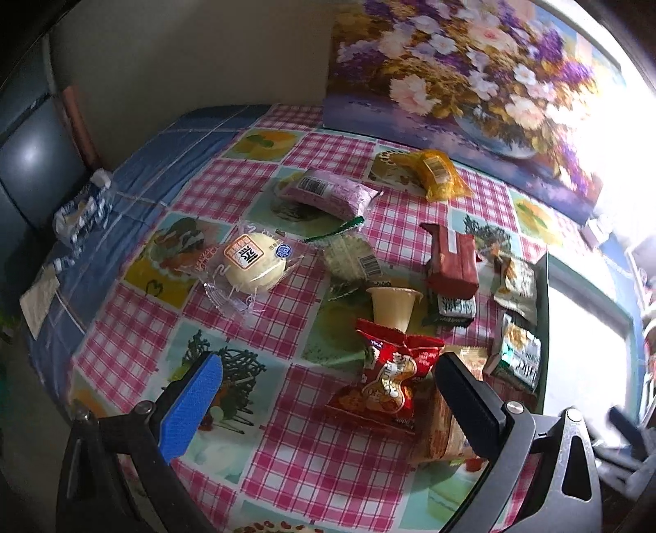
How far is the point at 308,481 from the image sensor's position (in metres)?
0.148

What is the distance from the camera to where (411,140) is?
37.1 cm

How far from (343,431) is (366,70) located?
49.2 centimetres

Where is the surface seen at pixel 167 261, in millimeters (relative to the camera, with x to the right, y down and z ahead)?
(-188, -24, 253)

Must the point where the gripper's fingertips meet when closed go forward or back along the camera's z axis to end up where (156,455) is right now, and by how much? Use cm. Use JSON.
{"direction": "back", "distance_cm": 8.7}

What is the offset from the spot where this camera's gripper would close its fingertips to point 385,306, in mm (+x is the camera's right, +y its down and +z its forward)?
(47, -15, 67)

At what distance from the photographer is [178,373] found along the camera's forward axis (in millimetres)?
191

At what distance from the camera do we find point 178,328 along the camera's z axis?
21.3 centimetres

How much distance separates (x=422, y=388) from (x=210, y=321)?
19.6 centimetres

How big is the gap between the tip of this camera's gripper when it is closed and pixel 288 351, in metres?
0.087

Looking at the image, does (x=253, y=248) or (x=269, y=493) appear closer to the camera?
(x=269, y=493)

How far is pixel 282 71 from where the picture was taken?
1.357ft

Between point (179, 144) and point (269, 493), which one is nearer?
point (269, 493)

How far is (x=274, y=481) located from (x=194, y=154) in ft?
1.619

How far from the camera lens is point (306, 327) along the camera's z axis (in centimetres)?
21.8

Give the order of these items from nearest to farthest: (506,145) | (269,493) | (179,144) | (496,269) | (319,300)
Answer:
(269,493) < (319,300) < (496,269) < (506,145) < (179,144)

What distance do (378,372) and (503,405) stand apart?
3.84 inches

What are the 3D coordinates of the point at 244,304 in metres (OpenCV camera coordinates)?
(-0.069, 0.019, 0.201)

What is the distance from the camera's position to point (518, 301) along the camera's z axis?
217mm

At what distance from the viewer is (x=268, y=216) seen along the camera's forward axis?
286 millimetres

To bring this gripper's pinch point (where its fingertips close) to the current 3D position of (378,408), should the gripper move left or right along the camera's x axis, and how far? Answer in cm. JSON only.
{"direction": "right", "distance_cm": 3.7}

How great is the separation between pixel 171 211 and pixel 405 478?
1.340 feet

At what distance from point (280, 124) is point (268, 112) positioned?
0.083 meters

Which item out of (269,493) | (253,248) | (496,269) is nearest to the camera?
(269,493)

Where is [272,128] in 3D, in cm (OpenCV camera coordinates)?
(-10.5, -29.0, 40.7)

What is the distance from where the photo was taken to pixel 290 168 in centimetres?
33.4
